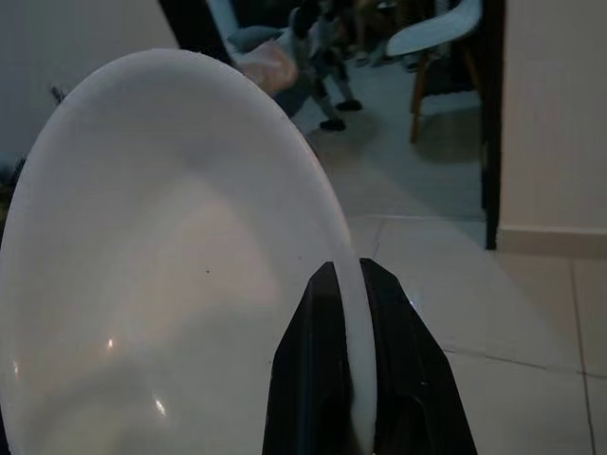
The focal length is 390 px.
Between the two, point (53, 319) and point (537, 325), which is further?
point (537, 325)

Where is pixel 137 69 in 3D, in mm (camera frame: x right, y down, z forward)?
(-44, -41, 101)

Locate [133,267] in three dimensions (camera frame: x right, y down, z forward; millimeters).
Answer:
(-63, 16, 141)

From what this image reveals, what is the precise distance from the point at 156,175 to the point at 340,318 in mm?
89

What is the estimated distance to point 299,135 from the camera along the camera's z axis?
0.08 metres

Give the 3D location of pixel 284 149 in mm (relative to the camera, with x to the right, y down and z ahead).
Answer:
(-4, -15, 79)

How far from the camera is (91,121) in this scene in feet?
0.40

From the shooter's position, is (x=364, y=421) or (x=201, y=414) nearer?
(x=364, y=421)

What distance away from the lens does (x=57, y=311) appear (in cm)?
14.3

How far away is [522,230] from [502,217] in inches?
2.42

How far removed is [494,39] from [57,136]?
89.1cm

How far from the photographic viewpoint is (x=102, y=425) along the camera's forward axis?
0.14 m

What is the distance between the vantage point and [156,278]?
0.458ft

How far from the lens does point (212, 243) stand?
129 millimetres

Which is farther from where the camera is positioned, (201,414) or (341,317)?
(201,414)

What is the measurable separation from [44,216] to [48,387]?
0.06 m

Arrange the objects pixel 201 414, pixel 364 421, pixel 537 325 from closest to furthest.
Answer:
pixel 364 421 → pixel 201 414 → pixel 537 325

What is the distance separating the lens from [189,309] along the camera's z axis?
134mm

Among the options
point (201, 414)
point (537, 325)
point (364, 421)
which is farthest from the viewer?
point (537, 325)

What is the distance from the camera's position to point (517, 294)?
3.076ft

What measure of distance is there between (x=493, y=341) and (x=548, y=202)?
14.45 inches

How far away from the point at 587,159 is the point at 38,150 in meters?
1.01

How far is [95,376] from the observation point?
14.3 cm
